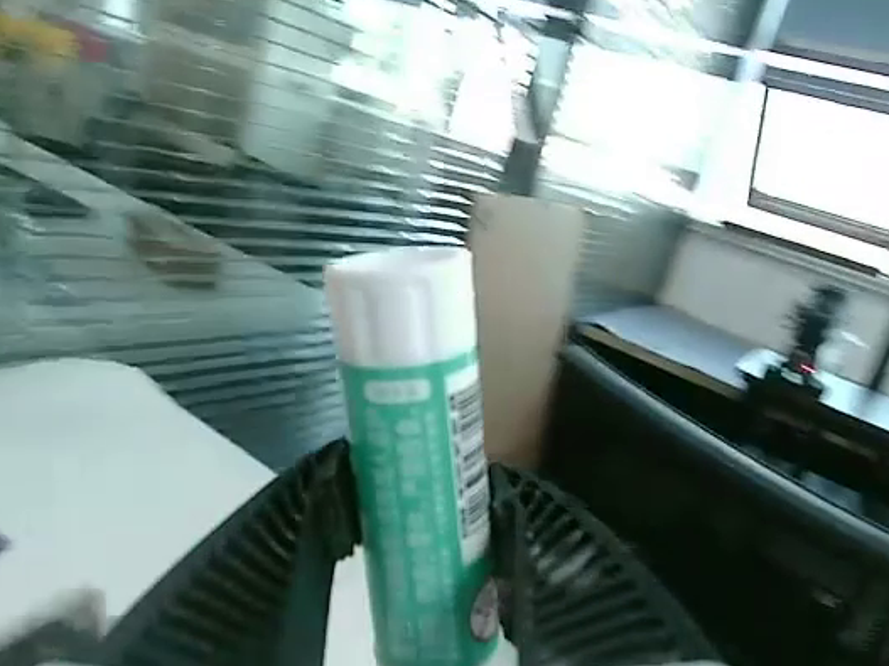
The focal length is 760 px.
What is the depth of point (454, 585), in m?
0.125
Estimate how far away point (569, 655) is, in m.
0.084
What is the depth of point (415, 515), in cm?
12.1
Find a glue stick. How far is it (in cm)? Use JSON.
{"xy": [415, 498], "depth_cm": 12.0}
